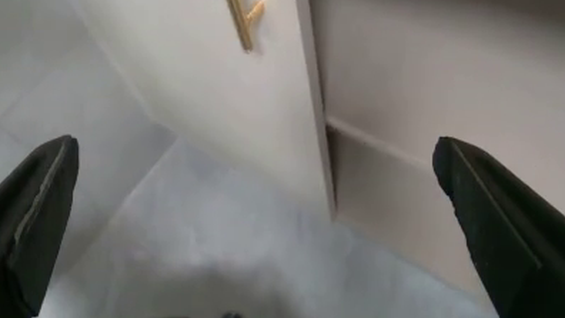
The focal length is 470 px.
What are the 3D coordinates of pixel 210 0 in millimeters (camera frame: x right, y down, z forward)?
(-70, -153, 444)

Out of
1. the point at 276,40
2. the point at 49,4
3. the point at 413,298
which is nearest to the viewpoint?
the point at 276,40

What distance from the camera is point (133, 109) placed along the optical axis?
0.881 meters

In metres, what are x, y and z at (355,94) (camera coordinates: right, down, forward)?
(0.081, -0.073, 0.547)

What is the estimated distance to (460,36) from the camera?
545 mm

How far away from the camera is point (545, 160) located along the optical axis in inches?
18.96

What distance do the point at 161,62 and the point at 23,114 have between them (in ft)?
0.833

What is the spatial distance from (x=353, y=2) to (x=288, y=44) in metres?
0.197

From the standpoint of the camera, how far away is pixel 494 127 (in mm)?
503

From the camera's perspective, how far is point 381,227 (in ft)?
2.566

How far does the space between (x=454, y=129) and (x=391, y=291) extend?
0.447 m

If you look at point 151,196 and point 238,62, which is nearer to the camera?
point 238,62

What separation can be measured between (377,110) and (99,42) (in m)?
0.482

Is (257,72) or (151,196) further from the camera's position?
(151,196)

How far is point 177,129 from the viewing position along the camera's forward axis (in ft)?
2.959

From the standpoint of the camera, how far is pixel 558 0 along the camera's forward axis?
0.534 metres

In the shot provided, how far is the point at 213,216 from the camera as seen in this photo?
956mm

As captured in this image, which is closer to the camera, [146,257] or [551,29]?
[551,29]

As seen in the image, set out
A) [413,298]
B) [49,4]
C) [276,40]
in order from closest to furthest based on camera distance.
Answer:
[276,40]
[49,4]
[413,298]

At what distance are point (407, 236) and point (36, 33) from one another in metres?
0.655

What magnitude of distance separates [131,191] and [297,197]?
1.277 ft

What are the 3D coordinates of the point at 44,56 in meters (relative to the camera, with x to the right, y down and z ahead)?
(-0.369, -0.160, 0.684)

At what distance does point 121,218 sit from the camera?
978 millimetres
